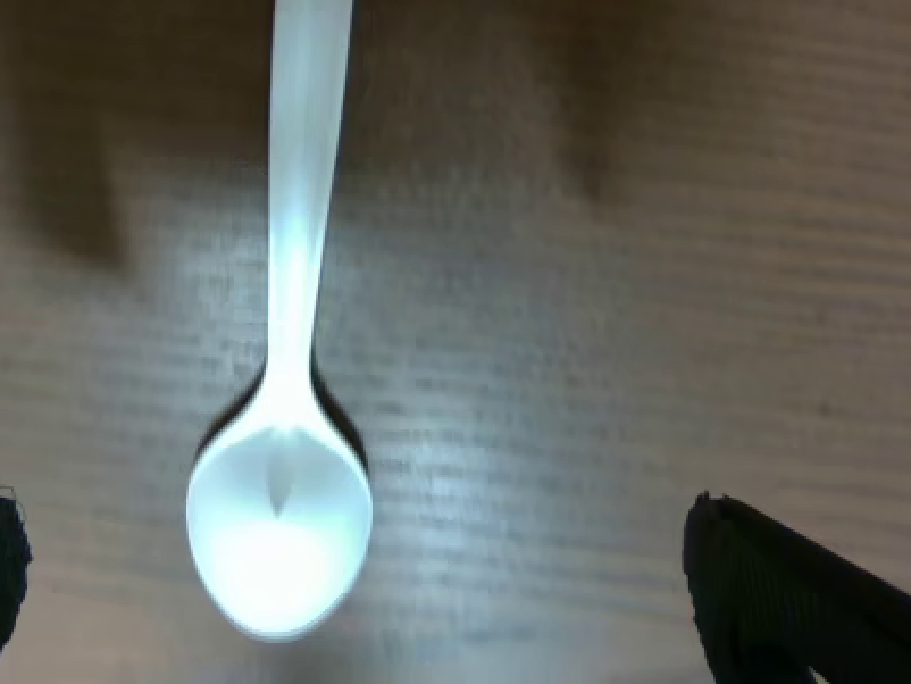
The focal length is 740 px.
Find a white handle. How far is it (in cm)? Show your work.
Pixel: (310, 12)
Endpoints: (271, 120), (339, 124)
Span in the image = √((339 − 271)² + (124 − 120)²) = 68 px
Physical span ≈ 1.1 cm
Distance = focal length × physical span ÷ span in the image = 740 × 1.1 ÷ 68 = 12.0 cm
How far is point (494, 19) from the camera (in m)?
0.116
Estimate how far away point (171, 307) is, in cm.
13.4
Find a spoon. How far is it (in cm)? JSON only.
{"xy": [280, 498], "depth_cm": 14.2}
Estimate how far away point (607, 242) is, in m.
0.131
